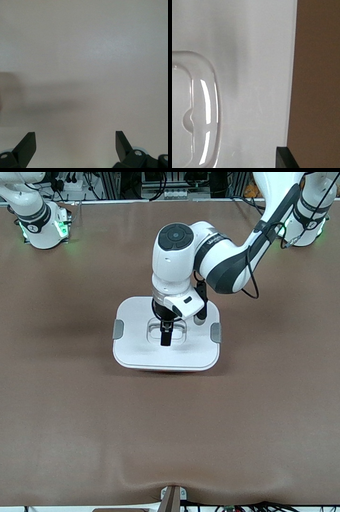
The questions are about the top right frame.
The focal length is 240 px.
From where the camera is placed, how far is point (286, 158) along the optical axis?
0.14 m

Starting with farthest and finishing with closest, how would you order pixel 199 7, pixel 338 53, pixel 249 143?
pixel 338 53, pixel 249 143, pixel 199 7

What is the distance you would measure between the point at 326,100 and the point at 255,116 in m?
0.23

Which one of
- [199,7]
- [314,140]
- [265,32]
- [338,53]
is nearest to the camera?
[199,7]

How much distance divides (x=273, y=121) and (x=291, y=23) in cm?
9.2

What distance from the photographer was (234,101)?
0.21 metres

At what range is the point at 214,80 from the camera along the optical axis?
7.85 inches

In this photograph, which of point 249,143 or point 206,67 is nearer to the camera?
point 206,67

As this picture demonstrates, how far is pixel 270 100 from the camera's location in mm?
223

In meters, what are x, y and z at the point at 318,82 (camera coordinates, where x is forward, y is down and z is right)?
(0.406, -0.003, 0.101)

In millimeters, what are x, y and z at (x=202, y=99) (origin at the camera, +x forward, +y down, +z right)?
(201, 14, -47)

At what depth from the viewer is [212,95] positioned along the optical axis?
0.668 feet

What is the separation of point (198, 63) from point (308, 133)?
294 millimetres

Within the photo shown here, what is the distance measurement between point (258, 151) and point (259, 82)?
0.07 m

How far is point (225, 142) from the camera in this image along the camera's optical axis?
222mm

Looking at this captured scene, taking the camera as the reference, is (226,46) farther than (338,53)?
No

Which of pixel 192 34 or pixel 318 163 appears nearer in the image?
pixel 192 34

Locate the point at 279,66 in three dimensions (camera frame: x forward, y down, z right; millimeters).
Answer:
(215, -16, 21)

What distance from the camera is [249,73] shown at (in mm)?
208

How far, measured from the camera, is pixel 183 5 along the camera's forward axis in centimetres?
17.3

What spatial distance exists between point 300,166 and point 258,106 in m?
0.27

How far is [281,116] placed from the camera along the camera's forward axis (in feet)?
0.76
